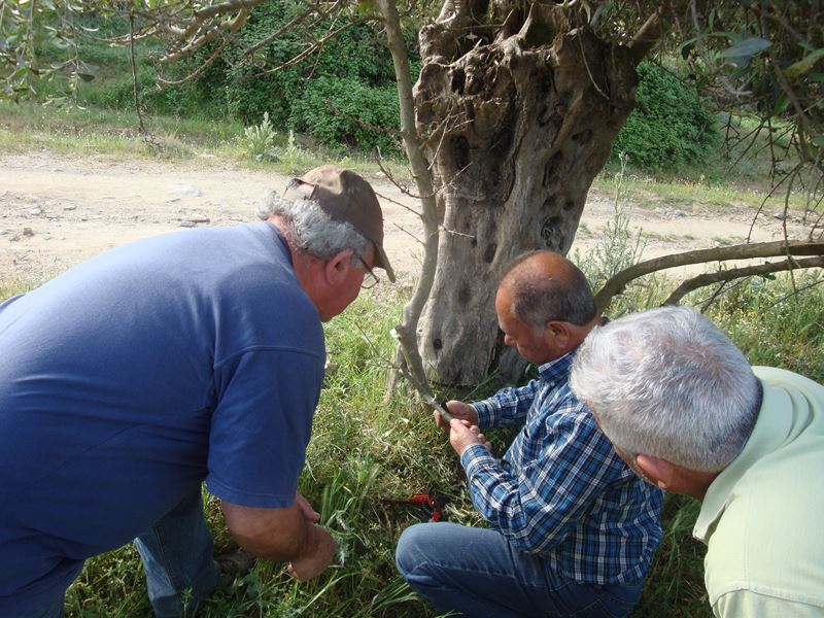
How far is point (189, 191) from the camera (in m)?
8.438
